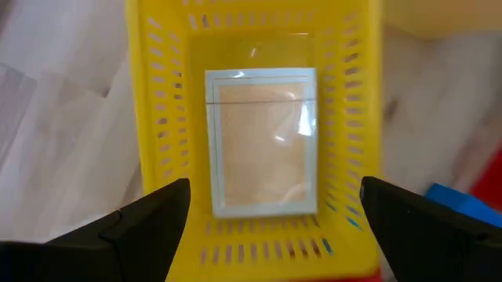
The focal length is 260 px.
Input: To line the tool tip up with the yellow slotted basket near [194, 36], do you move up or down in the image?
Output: up
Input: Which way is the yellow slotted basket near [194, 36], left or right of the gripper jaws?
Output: left
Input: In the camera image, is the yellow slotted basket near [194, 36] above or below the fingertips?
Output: Above.
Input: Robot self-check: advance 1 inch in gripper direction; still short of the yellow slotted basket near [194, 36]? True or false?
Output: True.
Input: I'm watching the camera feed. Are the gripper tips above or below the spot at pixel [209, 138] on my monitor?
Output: Below.
